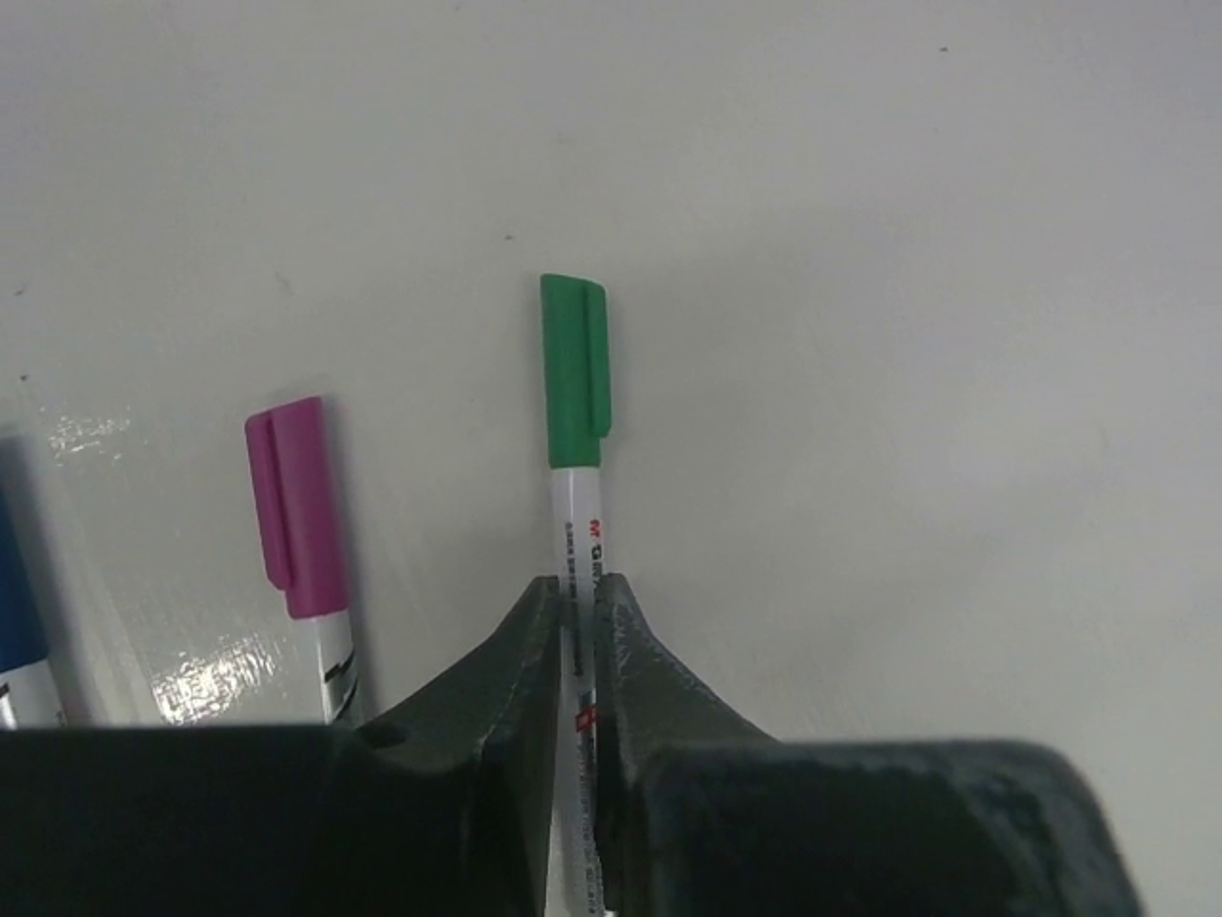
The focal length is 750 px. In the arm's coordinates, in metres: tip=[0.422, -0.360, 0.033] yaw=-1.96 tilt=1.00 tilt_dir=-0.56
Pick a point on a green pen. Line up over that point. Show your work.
Green pen: at (571, 554)
Spot straight below the gripper: (574, 589)
Error right in the image ≈ -0.001 m
Error up in the image ≈ 0.007 m
Image right, in the arm's axes = (cos(yaw), sin(yaw)) = (cos(-1.96), sin(-1.96)) = (-0.379, -0.925)
Image up, in the arm's axes = (-sin(yaw), cos(yaw)) = (0.925, -0.379)
Move = error right * image right + error up * image up = -0.001 * (-0.379, -0.925) + 0.007 * (0.925, -0.379) = (0.007, -0.002) m
New position = tip + move = (0.422, -0.360) + (0.007, -0.002) = (0.429, -0.362) m
Distance to move = sqrt(0.007^2 + (-0.002)^2) = 0.007 m
Lined up already (within 0.02 m)? 0.007 < 0.02, so yes
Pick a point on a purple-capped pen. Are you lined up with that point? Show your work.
Purple-capped pen: at (300, 524)
Spot straight below the gripper: (574, 589)
Error right in the image ≈ -0.052 m
Error up in the image ≈ 0.012 m
Image right, in the arm's axes = (cos(yaw), sin(yaw)) = (cos(-1.96), sin(-1.96)) = (-0.379, -0.925)
Image up, in the arm's axes = (-sin(yaw), cos(yaw)) = (0.925, -0.379)
Move = error right * image right + error up * image up = -0.052 * (-0.379, -0.925) + 0.012 * (0.925, -0.379) = (0.031, 0.044) m
New position = tip + move = (0.422, -0.360) + (0.031, 0.044) = (0.453, -0.316) m
Distance to move = sqrt(0.031^2 + 0.044^2) = 0.054 m
Lined up (within 0.02 m)? 0.054 >= 0.02, so no
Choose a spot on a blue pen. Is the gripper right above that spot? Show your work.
Blue pen: at (18, 612)
Spot straight below the gripper: (574, 589)
Error right in the image ≈ -0.098 m
Error up in the image ≈ -0.003 m
Image right, in the arm's axes = (cos(yaw), sin(yaw)) = (cos(-1.96), sin(-1.96)) = (-0.379, -0.925)
Image up, in the arm's axes = (-sin(yaw), cos(yaw)) = (0.925, -0.379)
Move = error right * image right + error up * image up = -0.098 * (-0.379, -0.925) + (-0.003) * (0.925, -0.379) = (0.034, 0.092) m
New position = tip + move = (0.422, -0.360) + (0.034, 0.092) = (0.456, -0.268) m
Distance to move = sqrt(0.034^2 + 0.092^2) = 0.098 m
Lined up (within 0.02 m)? 0.098 >= 0.02, so no
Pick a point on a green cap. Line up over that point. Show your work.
Green cap: at (575, 373)
Spot straight below the gripper: (574, 589)
Error right in the image ≈ -0.002 m
Error up in the image ≈ 0.044 m
Image right, in the arm's axes = (cos(yaw), sin(yaw)) = (cos(-1.96), sin(-1.96)) = (-0.379, -0.925)
Image up, in the arm's axes = (-sin(yaw), cos(yaw)) = (0.925, -0.379)
Move = error right * image right + error up * image up = -0.002 * (-0.379, -0.925) + 0.044 * (0.925, -0.379) = (0.041, -0.015) m
New position = tip + move = (0.422, -0.360) + (0.041, -0.015) = (0.463, -0.375) m
Distance to move = sqrt(0.041^2 + (-0.015)^2) = 0.044 m
Lined up already (within 0.02 m)? 0.044 >= 0.02, so no
